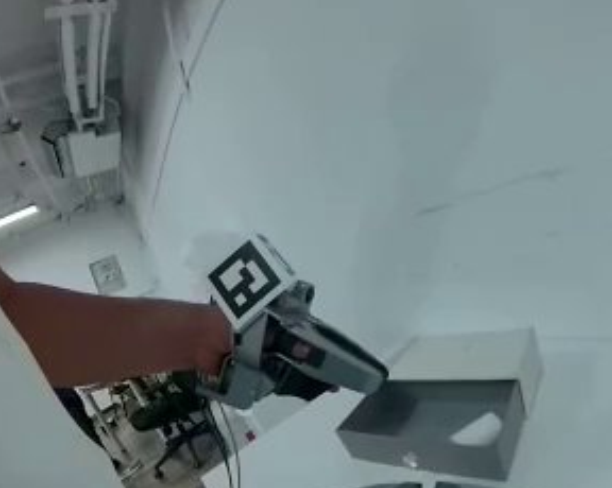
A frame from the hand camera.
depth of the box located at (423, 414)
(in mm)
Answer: 366 millimetres
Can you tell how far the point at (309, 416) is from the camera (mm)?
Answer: 513 millimetres
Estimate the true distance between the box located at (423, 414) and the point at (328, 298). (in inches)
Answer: 23.7 inches
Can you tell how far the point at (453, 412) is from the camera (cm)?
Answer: 34.2 centimetres
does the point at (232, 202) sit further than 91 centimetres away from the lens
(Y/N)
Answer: Y
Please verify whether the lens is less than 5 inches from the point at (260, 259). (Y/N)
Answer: N
